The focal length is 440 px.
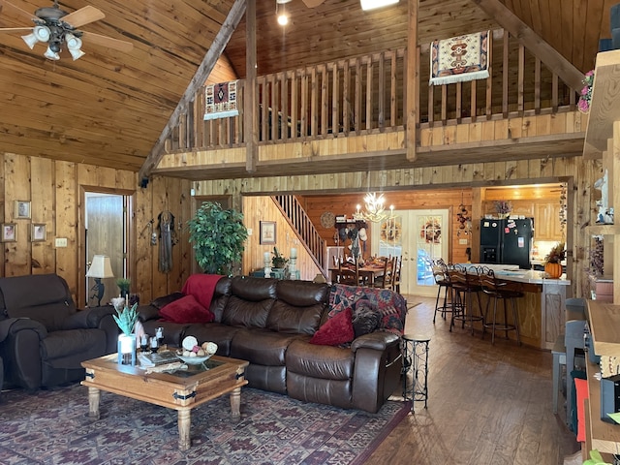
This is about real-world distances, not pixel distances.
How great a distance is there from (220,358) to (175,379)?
600 mm

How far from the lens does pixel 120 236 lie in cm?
715

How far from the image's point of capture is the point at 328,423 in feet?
11.3

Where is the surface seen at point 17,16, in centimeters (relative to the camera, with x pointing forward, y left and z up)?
(410, 274, 202)

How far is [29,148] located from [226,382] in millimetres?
4157

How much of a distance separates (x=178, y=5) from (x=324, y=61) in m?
2.90

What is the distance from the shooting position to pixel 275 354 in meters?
3.97

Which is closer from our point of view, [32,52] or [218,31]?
[32,52]

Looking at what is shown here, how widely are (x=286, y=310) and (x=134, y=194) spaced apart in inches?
144

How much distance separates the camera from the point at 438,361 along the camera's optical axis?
5.12 meters

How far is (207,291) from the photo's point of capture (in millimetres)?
5246

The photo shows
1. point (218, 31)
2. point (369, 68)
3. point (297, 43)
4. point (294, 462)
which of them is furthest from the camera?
point (297, 43)

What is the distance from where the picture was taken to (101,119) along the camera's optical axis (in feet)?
18.6

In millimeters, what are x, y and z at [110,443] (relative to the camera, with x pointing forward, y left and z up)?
(3080, 1404, -1486)

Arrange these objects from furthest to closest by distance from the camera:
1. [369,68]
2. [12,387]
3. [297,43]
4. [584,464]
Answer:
[297,43] > [369,68] > [12,387] > [584,464]

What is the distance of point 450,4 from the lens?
5961 mm

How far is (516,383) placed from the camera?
14.5ft

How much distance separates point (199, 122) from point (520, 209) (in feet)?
21.9

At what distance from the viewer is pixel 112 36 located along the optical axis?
4.88m

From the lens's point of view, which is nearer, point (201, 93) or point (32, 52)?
point (32, 52)

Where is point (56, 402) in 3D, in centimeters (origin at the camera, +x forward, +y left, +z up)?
(380, 221, -148)

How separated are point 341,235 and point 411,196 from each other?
2074mm

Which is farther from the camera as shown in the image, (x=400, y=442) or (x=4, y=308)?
(x=4, y=308)
